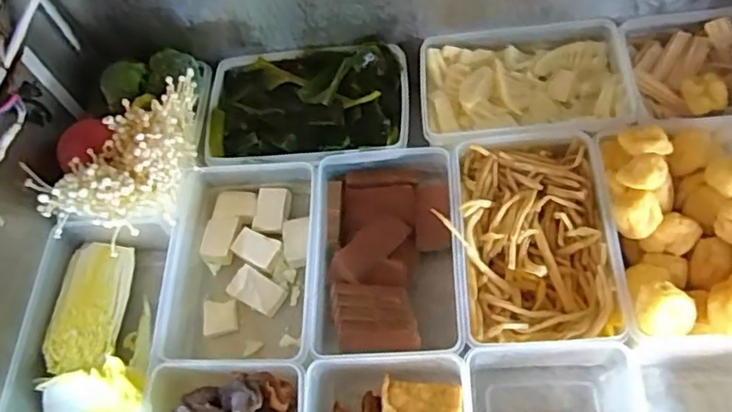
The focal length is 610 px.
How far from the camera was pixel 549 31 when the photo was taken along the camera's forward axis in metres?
0.600

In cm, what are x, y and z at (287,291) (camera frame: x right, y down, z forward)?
(-7.2, 7.9, 55.9)

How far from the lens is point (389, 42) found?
0.609 metres

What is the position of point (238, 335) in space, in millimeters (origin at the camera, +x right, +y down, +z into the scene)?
(-115, 116, 544)

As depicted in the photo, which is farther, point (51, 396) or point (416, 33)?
point (416, 33)

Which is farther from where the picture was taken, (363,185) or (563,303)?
(363,185)

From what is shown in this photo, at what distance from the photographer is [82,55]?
0.616m

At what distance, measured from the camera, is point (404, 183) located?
0.571m

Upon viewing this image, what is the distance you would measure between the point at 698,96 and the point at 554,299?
0.760ft

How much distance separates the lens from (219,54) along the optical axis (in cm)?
63.9

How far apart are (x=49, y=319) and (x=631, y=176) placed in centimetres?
51.0

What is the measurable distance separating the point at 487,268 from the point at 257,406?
211 mm

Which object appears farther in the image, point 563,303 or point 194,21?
point 194,21

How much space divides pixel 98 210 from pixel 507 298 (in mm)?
342

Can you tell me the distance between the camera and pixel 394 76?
60.6cm

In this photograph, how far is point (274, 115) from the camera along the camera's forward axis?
59.6 centimetres

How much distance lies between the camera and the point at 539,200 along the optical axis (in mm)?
514

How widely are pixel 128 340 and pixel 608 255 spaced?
42.7 cm

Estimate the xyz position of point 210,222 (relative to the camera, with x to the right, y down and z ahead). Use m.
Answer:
(-0.150, 0.016, 0.583)

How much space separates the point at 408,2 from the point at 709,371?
40.9 cm

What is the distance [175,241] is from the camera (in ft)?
1.754
